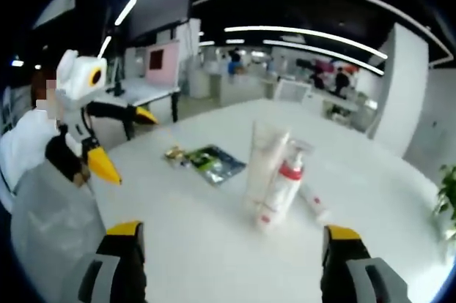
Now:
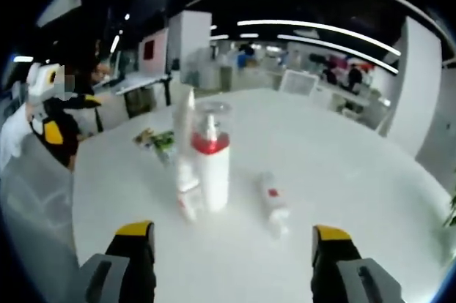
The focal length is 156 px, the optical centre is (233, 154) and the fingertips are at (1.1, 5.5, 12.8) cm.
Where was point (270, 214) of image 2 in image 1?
[318, 217]
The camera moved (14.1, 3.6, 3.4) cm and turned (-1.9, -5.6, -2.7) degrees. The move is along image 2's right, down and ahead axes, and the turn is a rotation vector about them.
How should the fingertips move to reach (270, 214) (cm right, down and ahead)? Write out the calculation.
In image 1: (318, 217)
Lens distortion: too large to triangulate
Depth ≈ 22.4 cm
Right of the camera ≈ 5.7 cm
Down from the camera ≈ 9.4 cm
From the fingertips = (right, down, depth) - fingertips = (5.7, 9.4, 22.4) - (1.1, 5.5, 12.8) = (4.6, 3.9, 9.6) cm
Between the fingers? no
